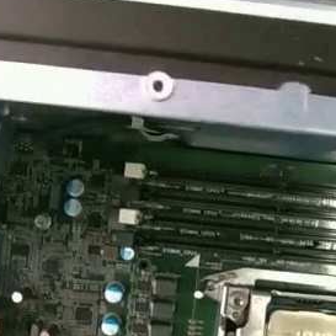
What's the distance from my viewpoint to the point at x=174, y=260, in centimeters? about 22.9cm
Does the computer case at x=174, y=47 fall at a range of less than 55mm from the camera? no
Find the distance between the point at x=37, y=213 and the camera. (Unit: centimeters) about 22.8cm
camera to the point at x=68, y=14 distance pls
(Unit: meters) about 0.081m
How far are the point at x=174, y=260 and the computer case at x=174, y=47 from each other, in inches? about 6.3in
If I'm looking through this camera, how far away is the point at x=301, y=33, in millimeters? about 82mm
